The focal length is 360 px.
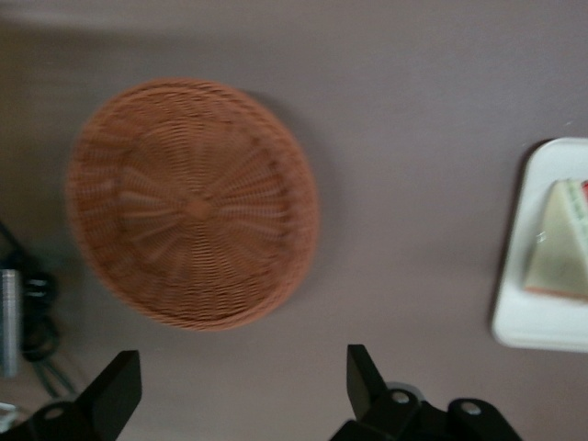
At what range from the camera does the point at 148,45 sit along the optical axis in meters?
0.407

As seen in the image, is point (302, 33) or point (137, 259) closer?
point (302, 33)

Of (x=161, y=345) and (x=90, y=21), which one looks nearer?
(x=90, y=21)

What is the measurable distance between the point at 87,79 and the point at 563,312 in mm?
662

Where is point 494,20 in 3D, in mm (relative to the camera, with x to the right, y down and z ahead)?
(210, -217, 376)

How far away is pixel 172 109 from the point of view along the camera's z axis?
401 mm

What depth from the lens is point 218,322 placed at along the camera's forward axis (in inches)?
17.31

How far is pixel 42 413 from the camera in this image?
0.098 metres

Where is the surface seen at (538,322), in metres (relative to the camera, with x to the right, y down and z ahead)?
(0.317, 0.127, 0.463)

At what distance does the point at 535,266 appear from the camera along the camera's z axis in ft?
1.453

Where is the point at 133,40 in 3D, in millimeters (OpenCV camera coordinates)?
(-188, -212, 408)

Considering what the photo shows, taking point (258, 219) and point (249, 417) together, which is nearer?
point (258, 219)

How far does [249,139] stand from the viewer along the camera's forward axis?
1.368 feet

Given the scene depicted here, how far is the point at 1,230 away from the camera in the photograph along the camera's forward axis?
0.481 m

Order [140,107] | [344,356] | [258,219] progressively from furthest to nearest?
[344,356] → [258,219] → [140,107]

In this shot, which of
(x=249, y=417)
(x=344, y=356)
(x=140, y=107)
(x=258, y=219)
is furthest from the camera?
(x=249, y=417)

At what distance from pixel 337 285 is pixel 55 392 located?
47.5 cm

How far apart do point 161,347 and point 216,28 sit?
433mm

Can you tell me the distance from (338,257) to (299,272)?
0.074 meters

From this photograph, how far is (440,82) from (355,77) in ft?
0.312

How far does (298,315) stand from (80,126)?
0.369 meters

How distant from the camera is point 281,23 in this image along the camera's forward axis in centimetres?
39.1

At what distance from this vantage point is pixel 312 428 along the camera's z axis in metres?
0.542
